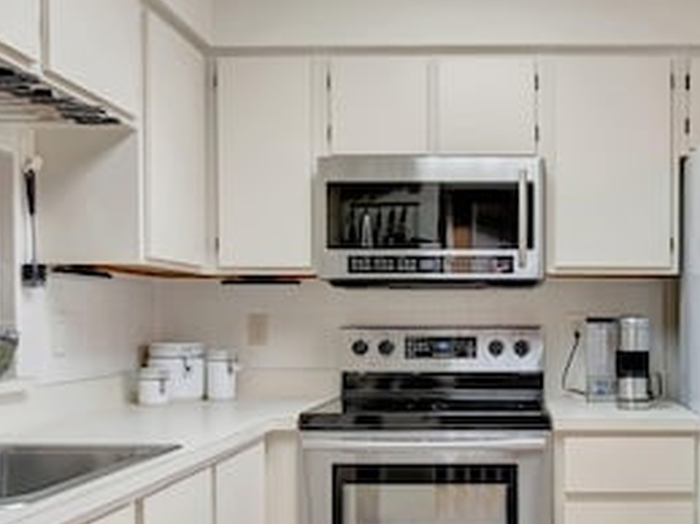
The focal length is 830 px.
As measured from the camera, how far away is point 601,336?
2.85 metres

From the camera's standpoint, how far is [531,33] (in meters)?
2.82

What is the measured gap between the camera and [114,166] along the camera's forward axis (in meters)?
2.52

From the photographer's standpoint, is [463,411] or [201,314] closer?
[463,411]

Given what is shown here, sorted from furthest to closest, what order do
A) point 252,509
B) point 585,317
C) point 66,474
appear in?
point 585,317
point 252,509
point 66,474

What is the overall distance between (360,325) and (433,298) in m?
0.29

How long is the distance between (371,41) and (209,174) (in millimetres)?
707

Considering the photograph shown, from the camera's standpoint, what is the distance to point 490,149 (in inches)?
111

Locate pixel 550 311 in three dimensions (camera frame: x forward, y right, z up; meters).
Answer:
(3.00, 0.74, -0.18)

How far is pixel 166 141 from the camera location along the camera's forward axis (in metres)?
2.69

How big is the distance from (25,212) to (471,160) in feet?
4.23

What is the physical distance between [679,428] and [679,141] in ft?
3.28

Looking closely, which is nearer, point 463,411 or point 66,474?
point 66,474

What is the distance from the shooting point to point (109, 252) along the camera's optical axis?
2516mm

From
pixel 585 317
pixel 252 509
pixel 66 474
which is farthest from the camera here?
pixel 585 317

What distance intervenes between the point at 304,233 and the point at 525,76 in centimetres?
92

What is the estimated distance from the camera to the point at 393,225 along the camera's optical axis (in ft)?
9.11

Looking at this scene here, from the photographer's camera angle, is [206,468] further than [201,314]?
No

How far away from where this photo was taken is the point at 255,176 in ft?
9.80

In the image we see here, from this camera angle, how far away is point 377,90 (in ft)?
9.63

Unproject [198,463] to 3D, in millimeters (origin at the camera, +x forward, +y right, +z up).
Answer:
(2014, -338, -474)

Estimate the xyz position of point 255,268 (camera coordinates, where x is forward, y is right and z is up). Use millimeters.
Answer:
(2981, -301, -32)

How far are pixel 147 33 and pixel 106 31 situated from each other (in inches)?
10.3
